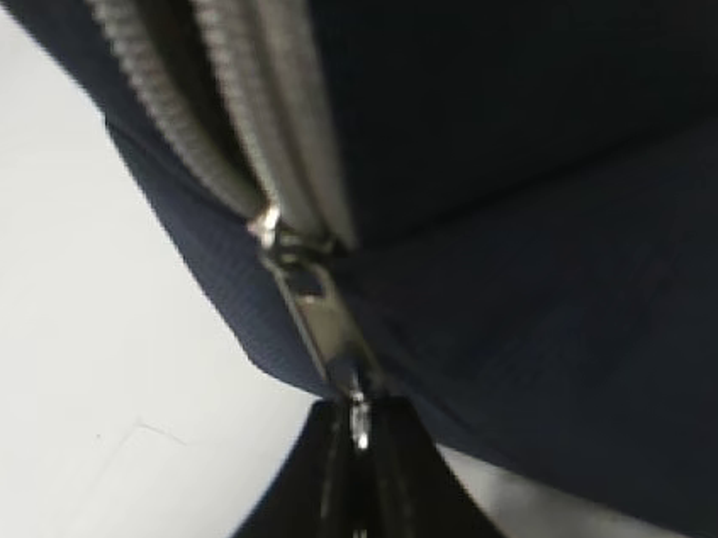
Of the spot at column 106, row 255 and the spot at column 311, row 437, which sits deeper in the scene?
spot at column 106, row 255
Of the spot at column 77, row 389 and the spot at column 362, row 404, which sits deeper in the scene?
spot at column 77, row 389
Of the spot at column 185, row 450 and the spot at column 683, row 525, which sits deeper in the scene?
spot at column 185, row 450
